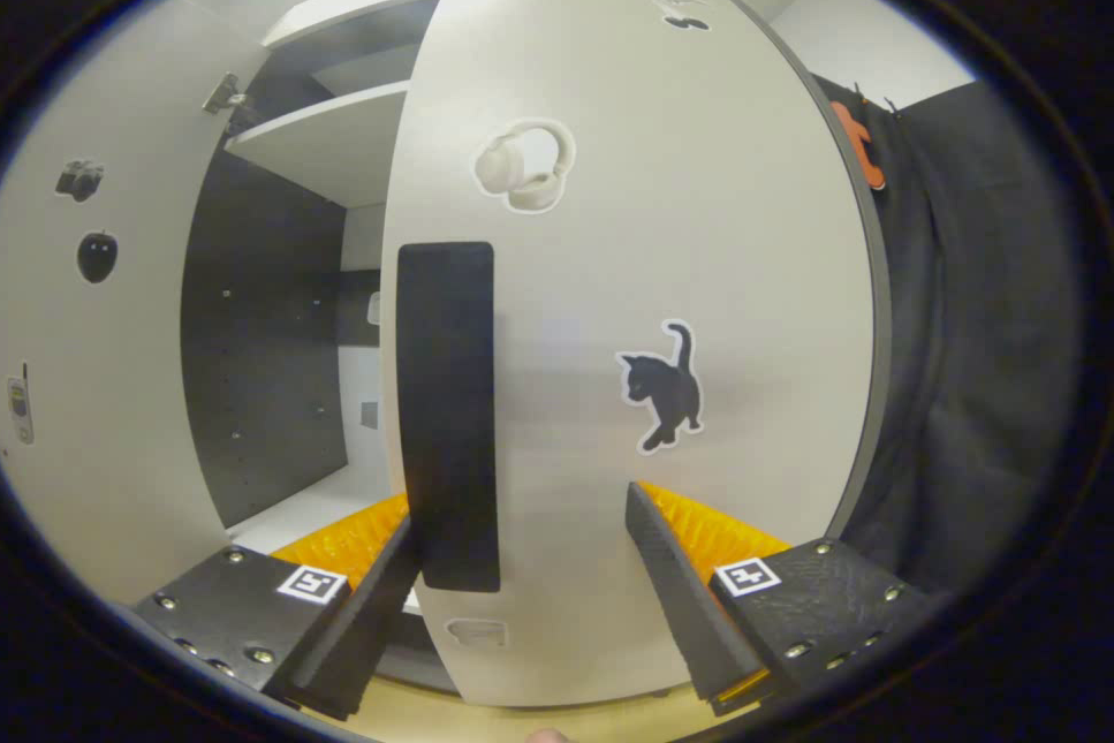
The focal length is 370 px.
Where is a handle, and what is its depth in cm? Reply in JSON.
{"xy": [446, 409], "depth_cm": 11.7}
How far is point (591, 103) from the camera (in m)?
0.144
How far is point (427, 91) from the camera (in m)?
0.146
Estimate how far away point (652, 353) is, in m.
0.143
